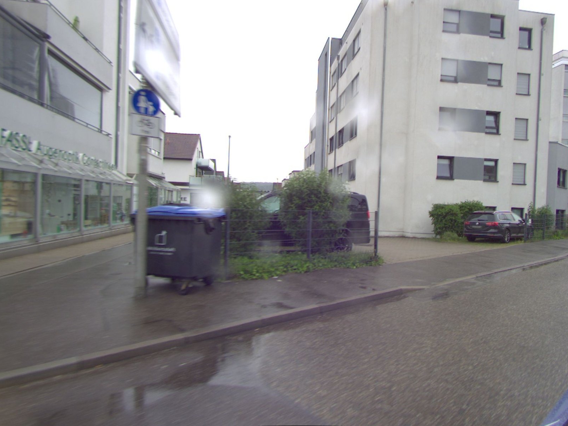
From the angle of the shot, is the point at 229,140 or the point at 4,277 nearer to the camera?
the point at 4,277

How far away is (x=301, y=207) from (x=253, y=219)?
1.22 m

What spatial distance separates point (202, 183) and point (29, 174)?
29056 mm

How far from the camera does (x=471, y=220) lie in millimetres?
16295

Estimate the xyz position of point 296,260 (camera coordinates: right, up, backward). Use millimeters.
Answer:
(282, -962, -7474)

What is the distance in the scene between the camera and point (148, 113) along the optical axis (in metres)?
5.24

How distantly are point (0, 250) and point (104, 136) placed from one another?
9.45 meters

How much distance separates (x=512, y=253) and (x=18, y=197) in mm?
18319

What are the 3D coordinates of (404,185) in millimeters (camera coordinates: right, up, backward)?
(7483, 1653, -21553)

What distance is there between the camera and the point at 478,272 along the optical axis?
27.0 ft

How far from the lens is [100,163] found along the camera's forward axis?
47.8 feet

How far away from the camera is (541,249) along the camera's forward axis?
42.3 feet

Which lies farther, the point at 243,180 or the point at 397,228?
the point at 397,228

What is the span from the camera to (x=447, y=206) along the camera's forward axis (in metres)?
18.2

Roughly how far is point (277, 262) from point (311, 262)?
923 mm

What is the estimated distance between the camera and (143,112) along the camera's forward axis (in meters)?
5.21

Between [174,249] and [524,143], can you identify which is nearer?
[174,249]

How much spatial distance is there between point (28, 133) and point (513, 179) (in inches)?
950

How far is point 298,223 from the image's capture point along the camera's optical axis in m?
8.87

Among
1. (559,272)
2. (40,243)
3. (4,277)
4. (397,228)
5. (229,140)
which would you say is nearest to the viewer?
(4,277)

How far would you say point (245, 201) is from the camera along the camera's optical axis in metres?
7.95

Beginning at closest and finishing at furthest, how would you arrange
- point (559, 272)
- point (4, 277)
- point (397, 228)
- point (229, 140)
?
point (4, 277)
point (559, 272)
point (397, 228)
point (229, 140)

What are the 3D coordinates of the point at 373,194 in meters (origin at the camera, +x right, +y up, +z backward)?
(5.50, 1.11, -21.39)
